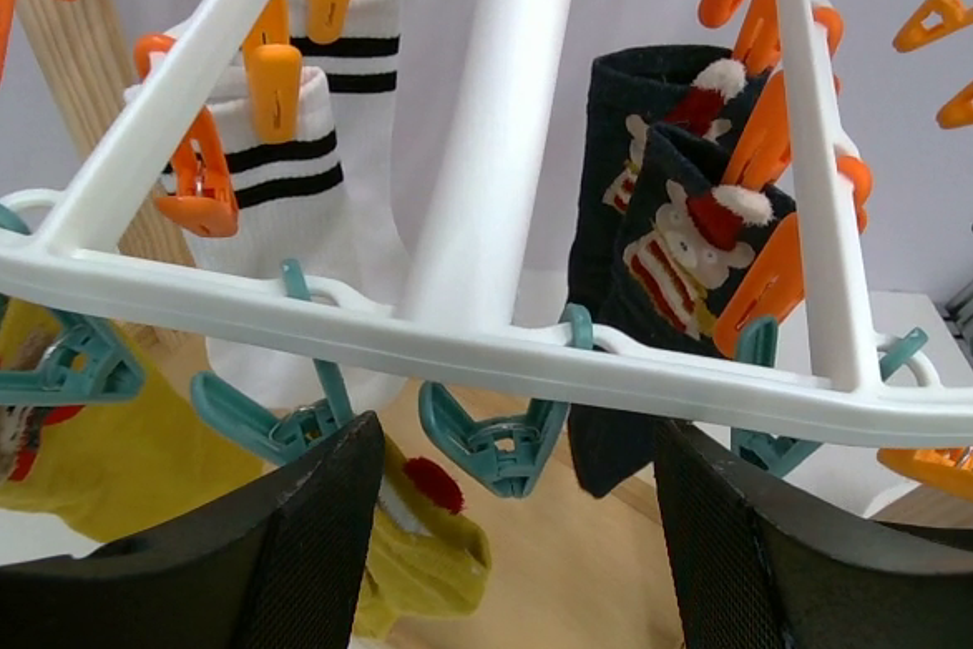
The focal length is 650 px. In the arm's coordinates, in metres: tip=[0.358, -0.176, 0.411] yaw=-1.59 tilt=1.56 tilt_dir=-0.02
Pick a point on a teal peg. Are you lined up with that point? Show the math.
Teal peg: at (493, 445)
Spot straight below the gripper: (515, 426)
Offset right in the image ~ -0.003 m
Offset up in the image ~ 0.002 m
Image right, in the arm's axes = (cos(yaw), sin(yaw)) = (cos(-1.59), sin(-1.59)) = (-0.019, -1.000)
Image up, in the arm's axes = (-sin(yaw), cos(yaw)) = (1.000, -0.019)
Move = offset right * image right + offset up * image up = -0.003 * (-0.019, -1.000) + 0.002 * (1.000, -0.019) = (0.002, 0.003) m
Target = tip + move = (0.358, -0.176) + (0.002, 0.003) = (0.360, -0.173) m
Length of the move = sqrt(0.002**2 + 0.003**2) = 0.004 m
Lined up (within 0.02 m)? 0.004 < 0.02, so yes
